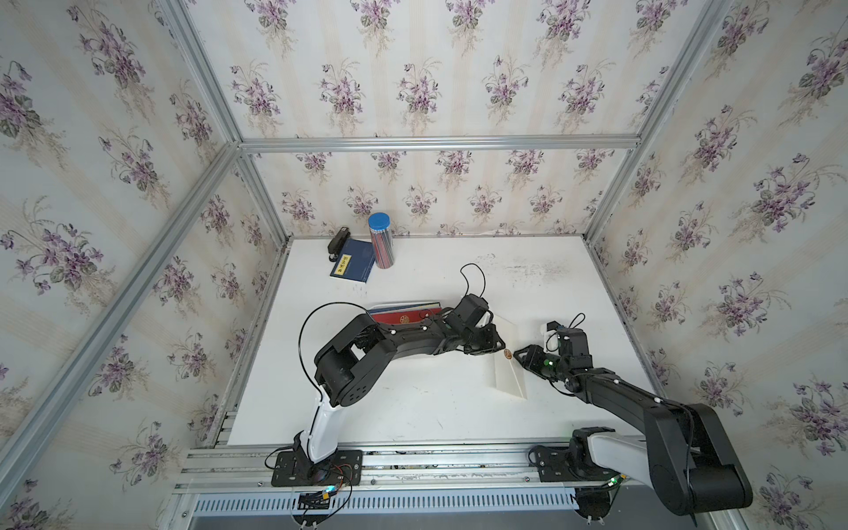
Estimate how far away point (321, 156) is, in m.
1.022
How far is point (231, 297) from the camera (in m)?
0.963
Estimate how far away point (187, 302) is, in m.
0.789
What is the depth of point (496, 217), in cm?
122.3
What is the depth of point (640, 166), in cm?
100.5
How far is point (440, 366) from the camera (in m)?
0.919
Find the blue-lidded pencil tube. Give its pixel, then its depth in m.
(380, 225), 0.997 m
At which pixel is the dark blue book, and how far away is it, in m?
(356, 258), 1.154 m
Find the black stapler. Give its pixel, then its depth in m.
(336, 244), 1.146 m
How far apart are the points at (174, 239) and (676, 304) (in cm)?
124.4
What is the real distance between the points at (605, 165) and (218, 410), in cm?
136.4
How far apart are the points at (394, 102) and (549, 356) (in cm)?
79.7
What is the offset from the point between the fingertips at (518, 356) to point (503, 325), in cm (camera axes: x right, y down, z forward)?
-2.6, -7.6, 6.5
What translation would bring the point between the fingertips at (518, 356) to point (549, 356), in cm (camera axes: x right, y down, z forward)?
4.5, -3.1, -11.2
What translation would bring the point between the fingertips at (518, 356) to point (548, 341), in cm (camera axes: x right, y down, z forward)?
4.6, -6.6, -10.4
